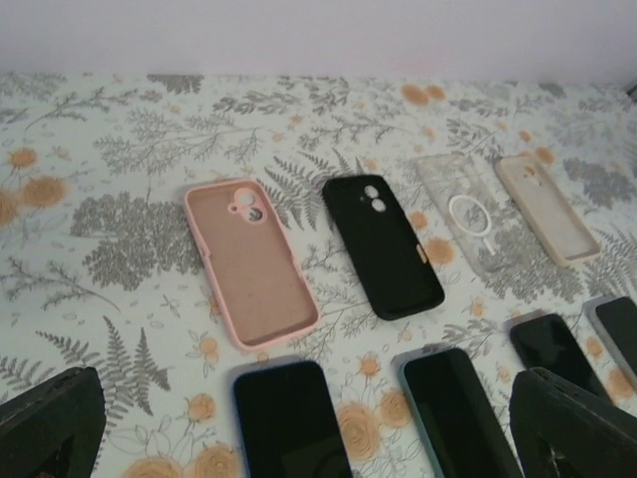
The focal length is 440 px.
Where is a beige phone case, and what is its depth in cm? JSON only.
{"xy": [566, 236], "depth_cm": 52.1}
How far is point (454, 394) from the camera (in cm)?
36.1
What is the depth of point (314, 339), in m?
0.35
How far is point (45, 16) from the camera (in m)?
0.37
